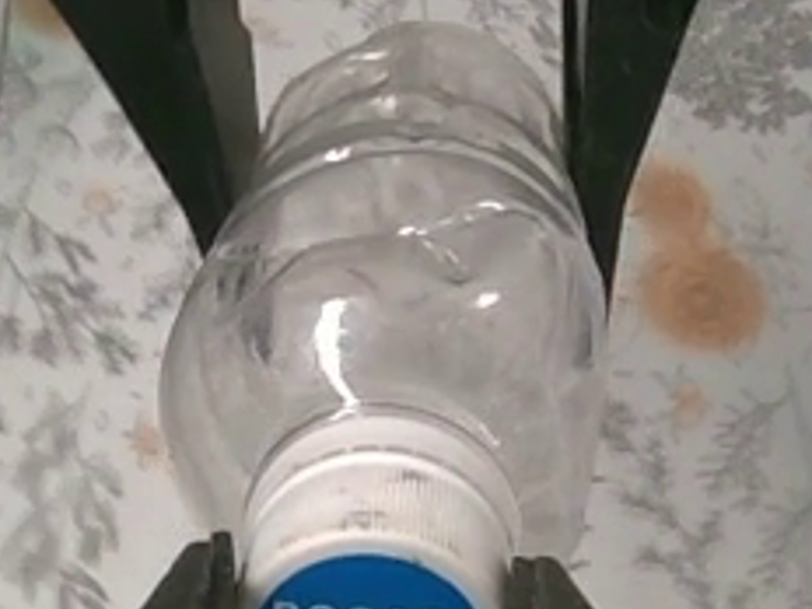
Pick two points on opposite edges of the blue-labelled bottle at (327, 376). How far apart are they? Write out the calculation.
Actual size ≈ 6.0 cm
Edges: (170, 349), (597, 424)
Apparent size = √((597 − 170)² + (424 − 349)²) = 434 px
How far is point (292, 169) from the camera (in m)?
0.20
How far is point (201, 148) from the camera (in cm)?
23.0
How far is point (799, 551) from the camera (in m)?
0.45
